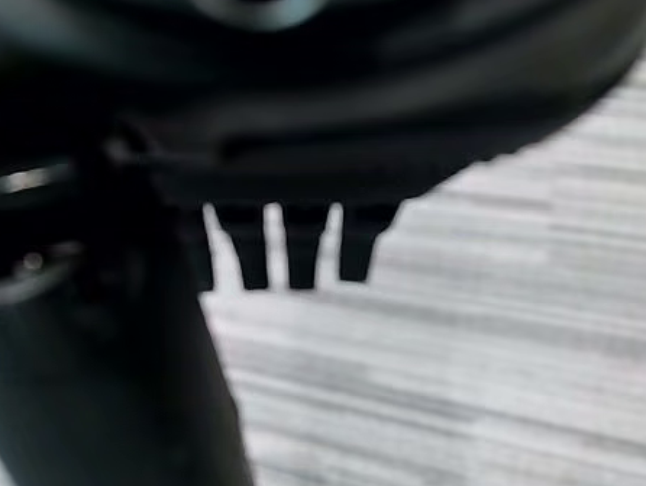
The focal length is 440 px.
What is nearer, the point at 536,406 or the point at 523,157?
the point at 536,406

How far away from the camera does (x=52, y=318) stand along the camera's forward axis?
5.8 centimetres

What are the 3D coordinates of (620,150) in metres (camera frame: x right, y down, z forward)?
(0.409, -0.124, 0.646)

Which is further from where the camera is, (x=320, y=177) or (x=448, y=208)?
(x=448, y=208)

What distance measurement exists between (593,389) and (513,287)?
0.152 meters

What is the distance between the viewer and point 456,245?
633mm

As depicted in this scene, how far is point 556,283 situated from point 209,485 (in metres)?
0.607

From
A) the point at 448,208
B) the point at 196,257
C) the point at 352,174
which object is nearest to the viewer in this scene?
the point at 352,174

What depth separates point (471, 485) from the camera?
50.4 cm

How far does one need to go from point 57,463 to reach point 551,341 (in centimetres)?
60.3

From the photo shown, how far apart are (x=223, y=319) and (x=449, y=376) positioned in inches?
13.23

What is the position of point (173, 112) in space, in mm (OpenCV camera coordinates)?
(-18, -16, 54)

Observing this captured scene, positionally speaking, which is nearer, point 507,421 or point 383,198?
point 383,198

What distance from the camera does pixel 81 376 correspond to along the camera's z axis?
6.1cm

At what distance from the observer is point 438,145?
64 millimetres

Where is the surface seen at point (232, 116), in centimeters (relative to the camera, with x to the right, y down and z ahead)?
(-1.1, -1.5, 5.6)

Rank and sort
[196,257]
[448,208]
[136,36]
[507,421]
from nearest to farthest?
1. [136,36]
2. [196,257]
3. [507,421]
4. [448,208]

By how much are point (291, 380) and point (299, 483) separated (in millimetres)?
134

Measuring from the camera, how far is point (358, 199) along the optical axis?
0.074 metres

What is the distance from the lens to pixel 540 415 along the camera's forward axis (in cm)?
52.5

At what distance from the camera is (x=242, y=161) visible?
0.211 feet

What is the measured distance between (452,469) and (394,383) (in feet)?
0.398

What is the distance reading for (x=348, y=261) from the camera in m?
0.146
